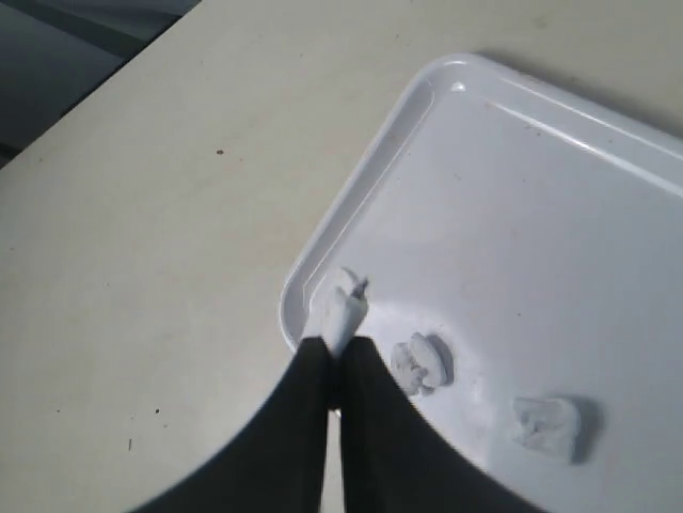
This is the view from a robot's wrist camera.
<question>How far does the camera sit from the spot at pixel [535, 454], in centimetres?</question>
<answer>22.1</answer>
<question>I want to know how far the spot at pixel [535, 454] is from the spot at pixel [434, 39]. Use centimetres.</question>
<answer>22.8</answer>
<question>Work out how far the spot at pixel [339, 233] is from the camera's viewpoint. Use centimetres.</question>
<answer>32.2</answer>
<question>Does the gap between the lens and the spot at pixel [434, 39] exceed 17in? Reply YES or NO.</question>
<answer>NO</answer>
